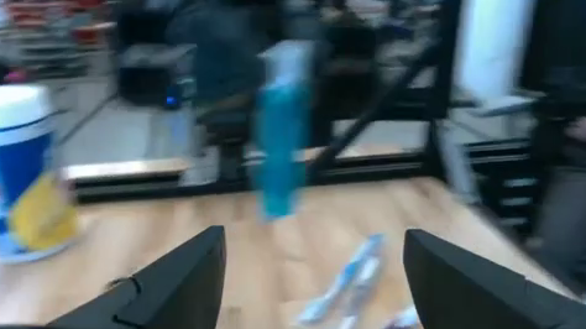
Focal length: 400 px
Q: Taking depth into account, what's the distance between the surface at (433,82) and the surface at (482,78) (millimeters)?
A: 2991
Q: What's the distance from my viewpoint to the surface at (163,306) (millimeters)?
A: 64
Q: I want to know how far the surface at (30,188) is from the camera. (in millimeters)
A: 508
